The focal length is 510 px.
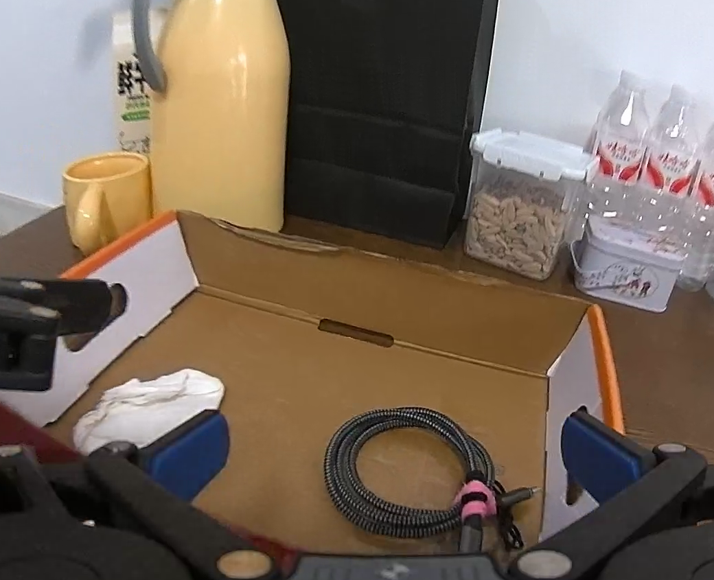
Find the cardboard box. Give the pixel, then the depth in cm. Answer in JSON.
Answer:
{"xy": [397, 349], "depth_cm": 38.0}

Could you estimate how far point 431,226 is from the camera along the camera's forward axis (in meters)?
0.539

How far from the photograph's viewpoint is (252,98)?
0.434 metres

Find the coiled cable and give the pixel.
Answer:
(416, 467)

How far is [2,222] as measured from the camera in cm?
103.9

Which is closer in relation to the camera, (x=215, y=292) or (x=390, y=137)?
(x=215, y=292)

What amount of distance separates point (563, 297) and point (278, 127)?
306mm

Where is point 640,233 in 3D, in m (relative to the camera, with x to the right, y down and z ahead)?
(0.305, -0.063, 0.489)

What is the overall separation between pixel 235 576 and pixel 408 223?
0.509 meters

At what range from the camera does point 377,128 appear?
1.704ft

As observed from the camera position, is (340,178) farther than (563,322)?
Yes

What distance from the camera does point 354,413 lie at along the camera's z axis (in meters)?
0.319

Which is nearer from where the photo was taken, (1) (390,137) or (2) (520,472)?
(2) (520,472)

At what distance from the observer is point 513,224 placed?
1.602 feet

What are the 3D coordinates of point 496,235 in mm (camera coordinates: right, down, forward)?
(141, -56, 506)

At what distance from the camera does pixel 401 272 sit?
35.7cm

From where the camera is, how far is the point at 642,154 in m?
0.487

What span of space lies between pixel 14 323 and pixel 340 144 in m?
0.480

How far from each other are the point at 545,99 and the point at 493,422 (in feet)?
1.335
